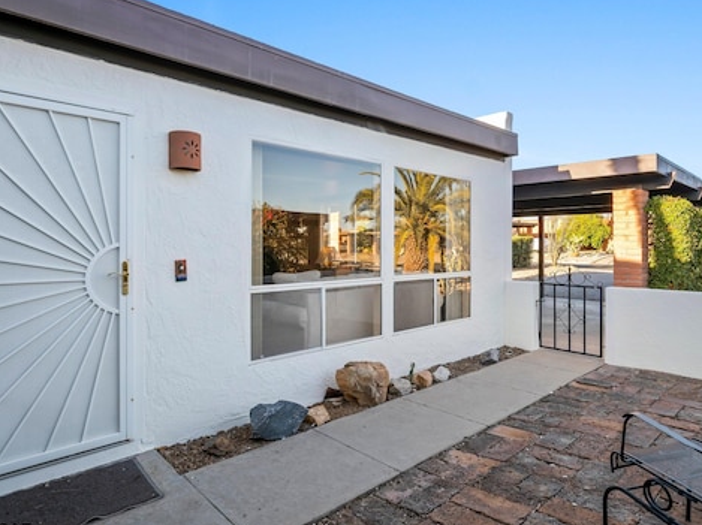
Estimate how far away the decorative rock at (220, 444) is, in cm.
336.9
